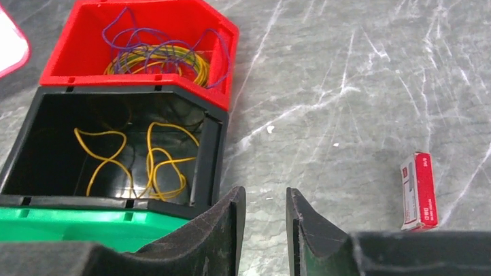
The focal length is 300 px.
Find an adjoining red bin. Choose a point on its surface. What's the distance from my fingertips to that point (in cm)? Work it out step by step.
Where the fingertips would meet: at (265, 195), depth ≈ 14.9 cm
Adjoining red bin: at (181, 16), depth ≈ 34.1 cm
Ahead = object depth - fingertip depth = 34.1 - 14.9 = 19.2 cm
Right of the fingertips ≈ -10.4 cm
Down from the fingertips ≈ -18.3 cm
Total distance = sqrt(ahead^2 + right^2 + down^2) = sqrt(19.2^2 + (-10.4)^2 + (-18.3)^2) = 28.5 cm
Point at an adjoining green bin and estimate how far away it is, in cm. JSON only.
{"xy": [122, 229], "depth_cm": 24.7}
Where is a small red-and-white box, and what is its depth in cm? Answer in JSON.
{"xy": [420, 207], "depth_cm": 26.0}
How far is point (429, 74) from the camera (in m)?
0.355
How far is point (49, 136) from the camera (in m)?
0.288
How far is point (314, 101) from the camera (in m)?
0.351
